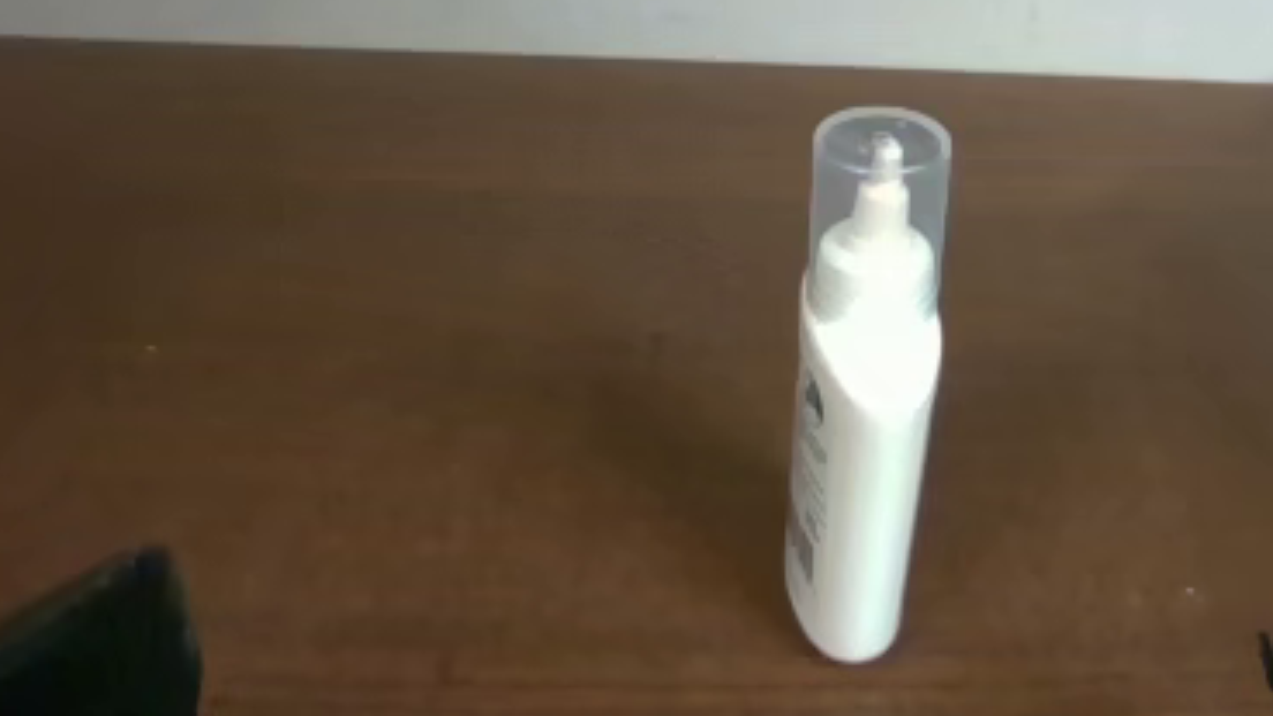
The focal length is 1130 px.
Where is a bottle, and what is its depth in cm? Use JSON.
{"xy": [869, 326], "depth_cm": 24.5}
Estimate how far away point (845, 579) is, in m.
0.271
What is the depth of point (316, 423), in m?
0.362
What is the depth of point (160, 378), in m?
0.378
